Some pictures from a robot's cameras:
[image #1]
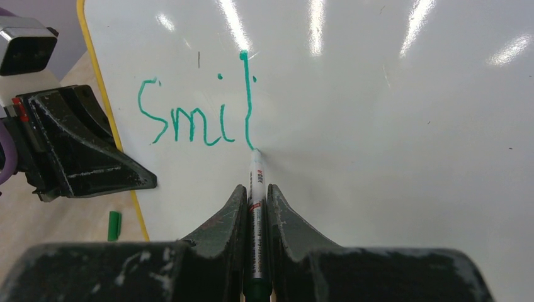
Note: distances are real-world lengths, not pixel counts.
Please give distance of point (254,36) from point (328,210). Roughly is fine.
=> 14 centimeters
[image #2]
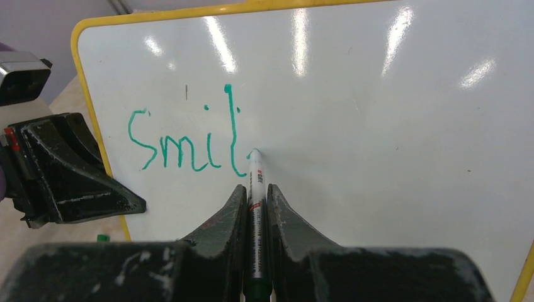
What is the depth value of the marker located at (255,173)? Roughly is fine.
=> 16 centimeters
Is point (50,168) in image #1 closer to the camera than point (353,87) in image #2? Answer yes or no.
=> No
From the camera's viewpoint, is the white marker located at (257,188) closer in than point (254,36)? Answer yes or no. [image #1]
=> Yes
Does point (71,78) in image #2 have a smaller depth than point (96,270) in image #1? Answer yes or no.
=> No
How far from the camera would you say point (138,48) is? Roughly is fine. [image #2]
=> 21 centimeters
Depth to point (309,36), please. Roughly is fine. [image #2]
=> 17 centimeters
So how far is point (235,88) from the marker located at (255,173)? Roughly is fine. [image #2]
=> 7 centimeters
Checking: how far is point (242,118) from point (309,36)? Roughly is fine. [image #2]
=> 7 centimeters
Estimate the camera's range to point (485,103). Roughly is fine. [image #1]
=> 15 centimeters
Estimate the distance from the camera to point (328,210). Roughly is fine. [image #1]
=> 22 centimeters
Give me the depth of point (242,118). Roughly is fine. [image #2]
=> 21 centimeters
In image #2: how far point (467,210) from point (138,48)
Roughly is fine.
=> 27 centimeters
